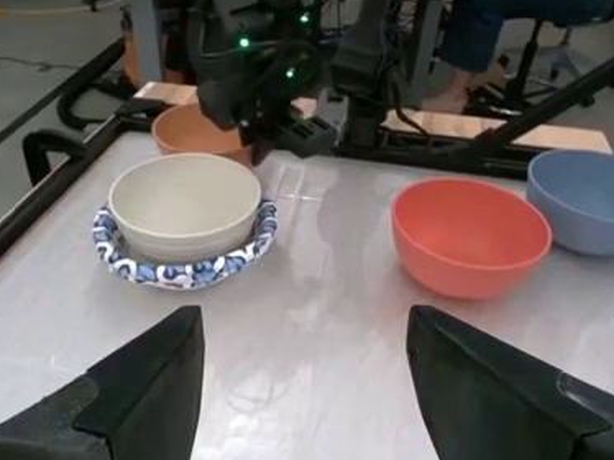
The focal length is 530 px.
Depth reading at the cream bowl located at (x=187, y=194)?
638 mm.
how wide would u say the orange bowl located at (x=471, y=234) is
161 mm.
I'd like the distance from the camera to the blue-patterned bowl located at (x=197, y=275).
534 mm.
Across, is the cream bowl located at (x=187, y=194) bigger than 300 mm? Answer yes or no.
No.
